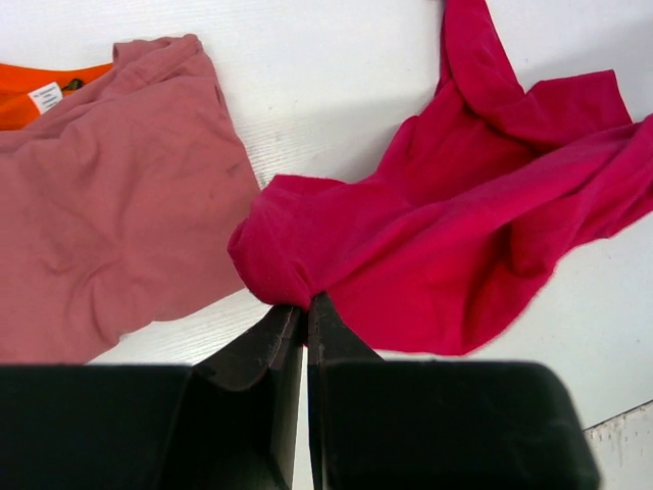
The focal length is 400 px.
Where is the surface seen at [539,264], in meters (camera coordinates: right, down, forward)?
(0.176, 0.011, 0.321)

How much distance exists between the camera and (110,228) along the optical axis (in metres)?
0.34

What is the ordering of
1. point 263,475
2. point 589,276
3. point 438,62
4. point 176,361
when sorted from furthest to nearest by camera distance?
point 589,276 → point 438,62 → point 176,361 → point 263,475

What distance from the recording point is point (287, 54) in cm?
39.1

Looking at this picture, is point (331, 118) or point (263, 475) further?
point (331, 118)

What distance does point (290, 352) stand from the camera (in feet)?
0.28

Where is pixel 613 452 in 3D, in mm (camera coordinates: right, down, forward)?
(398, 275, 539)

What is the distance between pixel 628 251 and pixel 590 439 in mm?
255

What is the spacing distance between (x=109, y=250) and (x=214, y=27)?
229 mm

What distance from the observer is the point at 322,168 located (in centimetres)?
41.0

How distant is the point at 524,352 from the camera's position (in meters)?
0.49

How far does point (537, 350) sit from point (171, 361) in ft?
1.42

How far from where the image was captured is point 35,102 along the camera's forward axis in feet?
1.06

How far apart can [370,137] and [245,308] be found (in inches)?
8.67

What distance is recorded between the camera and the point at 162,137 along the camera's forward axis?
12.58 inches

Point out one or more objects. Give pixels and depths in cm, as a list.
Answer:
- orange t-shirt (28,101): 32.4 cm

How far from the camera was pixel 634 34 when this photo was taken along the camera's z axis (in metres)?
0.48

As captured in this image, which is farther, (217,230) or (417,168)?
(417,168)
